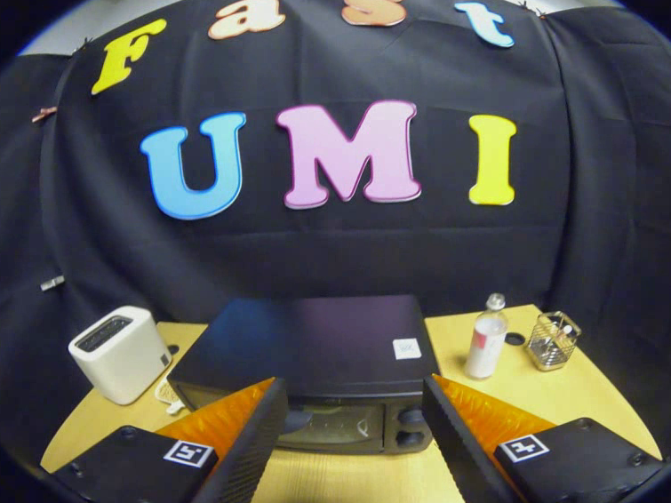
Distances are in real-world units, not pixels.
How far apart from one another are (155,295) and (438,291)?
957 millimetres

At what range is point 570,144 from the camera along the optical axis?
704mm

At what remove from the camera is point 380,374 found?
0.275m

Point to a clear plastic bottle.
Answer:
[486,339]

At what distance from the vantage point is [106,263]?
78.7 cm

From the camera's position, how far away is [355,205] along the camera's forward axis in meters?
0.791

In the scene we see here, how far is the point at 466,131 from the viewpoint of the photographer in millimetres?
716

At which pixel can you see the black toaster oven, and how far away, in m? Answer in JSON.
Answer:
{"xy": [315, 362], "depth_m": 0.304}

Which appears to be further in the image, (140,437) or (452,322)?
(452,322)

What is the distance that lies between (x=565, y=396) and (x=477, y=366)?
19.8 centimetres

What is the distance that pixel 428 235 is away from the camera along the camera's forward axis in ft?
2.684

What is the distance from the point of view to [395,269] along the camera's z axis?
85.1cm

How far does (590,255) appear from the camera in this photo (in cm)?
70.0

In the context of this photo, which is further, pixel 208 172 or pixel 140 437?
pixel 208 172

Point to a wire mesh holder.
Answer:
(553,340)

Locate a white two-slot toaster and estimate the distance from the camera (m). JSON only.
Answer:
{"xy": [121, 353], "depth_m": 0.408}

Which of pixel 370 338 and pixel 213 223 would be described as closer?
pixel 370 338

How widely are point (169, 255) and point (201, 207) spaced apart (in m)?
0.212

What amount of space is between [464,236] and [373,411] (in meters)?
0.706

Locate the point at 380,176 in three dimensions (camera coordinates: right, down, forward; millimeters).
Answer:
(121, -237, 766)

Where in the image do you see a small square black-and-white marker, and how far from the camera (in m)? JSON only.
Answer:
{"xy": [188, 453], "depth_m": 0.059}

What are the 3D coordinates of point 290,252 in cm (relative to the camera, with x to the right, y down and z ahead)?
(-13.1, 0.4, 83.4)

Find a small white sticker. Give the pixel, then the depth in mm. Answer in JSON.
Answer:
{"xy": [406, 348], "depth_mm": 315}
